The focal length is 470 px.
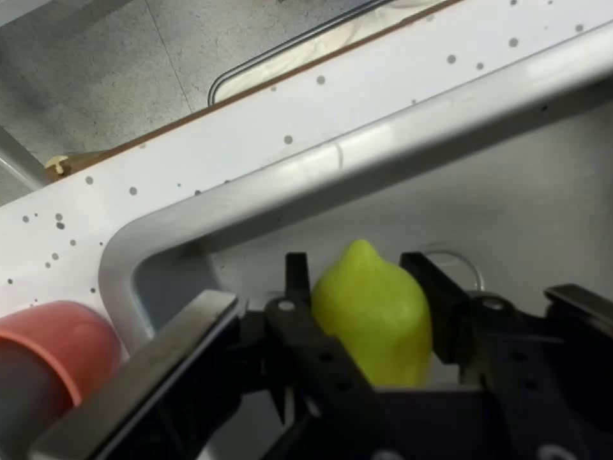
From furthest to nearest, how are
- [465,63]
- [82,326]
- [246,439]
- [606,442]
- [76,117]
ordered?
[76,117], [246,439], [82,326], [465,63], [606,442]

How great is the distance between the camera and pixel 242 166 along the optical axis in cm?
15.8

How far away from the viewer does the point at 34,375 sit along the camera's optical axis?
0.146 m

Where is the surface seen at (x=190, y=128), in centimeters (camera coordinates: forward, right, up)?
(15.7, -3.9, 3.5)

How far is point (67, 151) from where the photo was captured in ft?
2.370

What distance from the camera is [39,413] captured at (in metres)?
0.141

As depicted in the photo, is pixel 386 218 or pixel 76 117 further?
pixel 76 117

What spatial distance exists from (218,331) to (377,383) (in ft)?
0.200

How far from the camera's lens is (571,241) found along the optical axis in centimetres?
21.3

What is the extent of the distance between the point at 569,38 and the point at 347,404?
124 millimetres

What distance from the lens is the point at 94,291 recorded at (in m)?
0.174

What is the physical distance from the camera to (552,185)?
210 mm

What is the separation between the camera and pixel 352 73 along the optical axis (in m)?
0.147

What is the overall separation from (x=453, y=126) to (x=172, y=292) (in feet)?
0.396

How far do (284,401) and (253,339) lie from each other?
0.056 feet

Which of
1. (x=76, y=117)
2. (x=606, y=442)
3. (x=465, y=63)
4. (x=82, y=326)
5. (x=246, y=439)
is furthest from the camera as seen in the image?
(x=76, y=117)

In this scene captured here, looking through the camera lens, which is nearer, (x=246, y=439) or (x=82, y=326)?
(x=82, y=326)

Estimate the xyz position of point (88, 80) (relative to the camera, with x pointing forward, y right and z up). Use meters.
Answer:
(0.697, -0.332, 0.227)

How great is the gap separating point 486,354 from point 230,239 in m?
0.142

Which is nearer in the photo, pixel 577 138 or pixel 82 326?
pixel 82 326

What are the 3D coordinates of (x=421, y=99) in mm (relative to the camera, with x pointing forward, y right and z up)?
(147, 35, 40)

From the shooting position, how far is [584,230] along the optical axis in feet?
0.696
